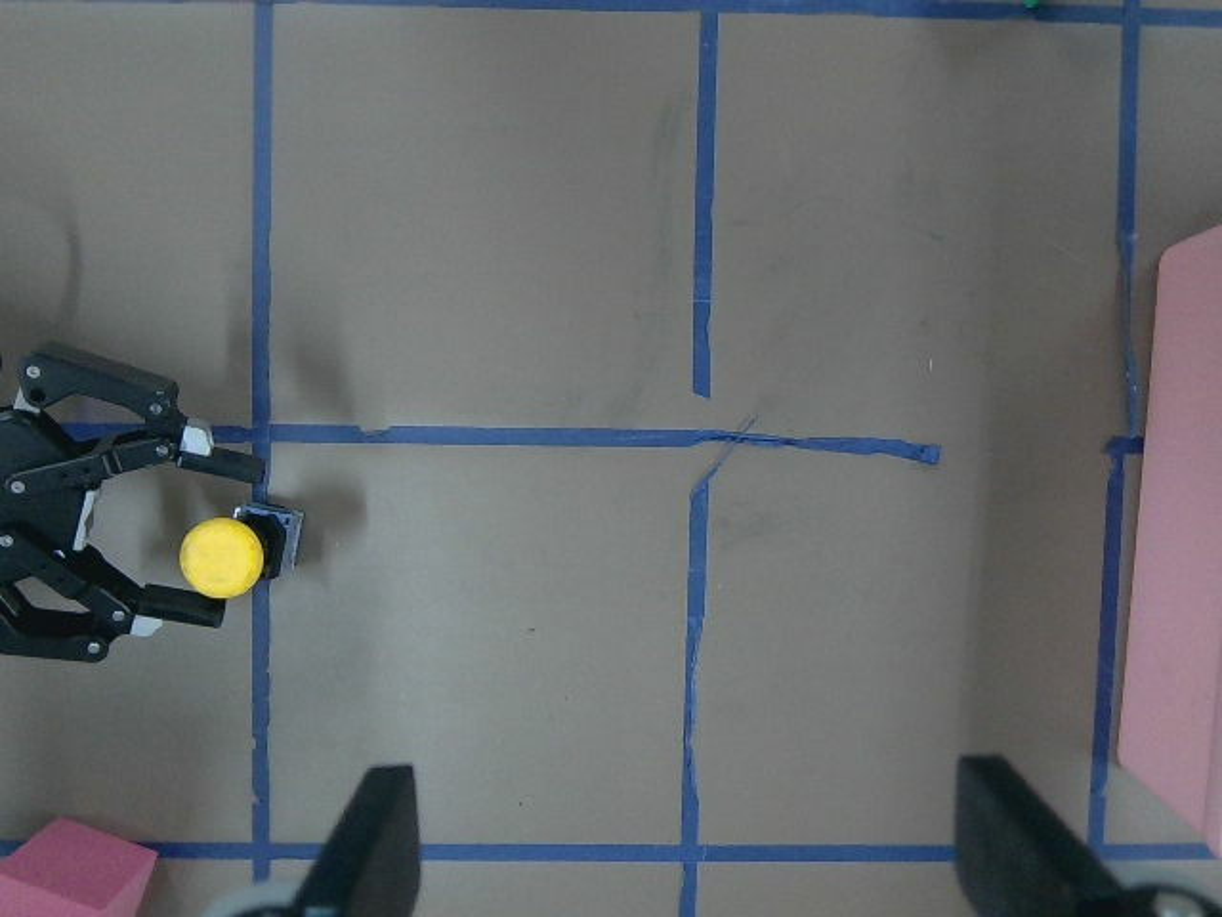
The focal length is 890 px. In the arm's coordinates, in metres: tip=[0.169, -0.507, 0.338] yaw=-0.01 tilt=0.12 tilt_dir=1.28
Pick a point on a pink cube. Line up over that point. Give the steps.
Pink cube: at (73, 870)
Going straight down, the gripper lands at: (624, 572)
Gap right in the picture ≈ -0.293 m
Gap up in the picture ≈ -0.144 m
Picture right, in the arm's axes = (cos(yaw), sin(yaw)) = (cos(-0.01), sin(-0.01)) = (1.000, -0.010)
Picture up, in the arm's axes = (-sin(yaw), cos(yaw)) = (0.010, 1.000)
Move = gap right × picture right + gap up × picture up = -0.293 × (1.000, -0.010) + (-0.144) × (0.010, 1.000) = (-0.294, -0.141) m
Target = tip + move = (0.169, -0.507) + (-0.294, -0.141) = (-0.125, -0.648) m
Distance to move = √((-0.294)² + (-0.141)²) = 0.326 m
Lined up before moving (within 0.02 m)? 0.326 ≥ 0.02, so no
